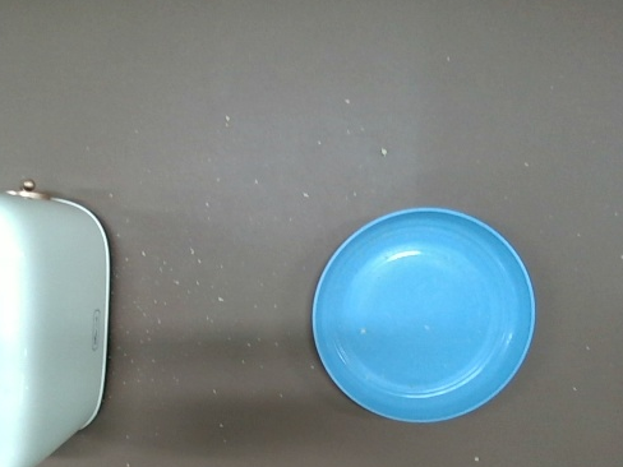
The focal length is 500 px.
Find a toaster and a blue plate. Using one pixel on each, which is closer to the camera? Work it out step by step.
Toaster: pixel (27, 336), depth ≈ 34.2 cm
Blue plate: pixel (423, 313), depth ≈ 46.6 cm
Depths: 34.2 < 46.6
Closer to the camera: toaster
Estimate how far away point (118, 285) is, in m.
0.492
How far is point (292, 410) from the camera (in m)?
0.496
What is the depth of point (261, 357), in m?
0.491
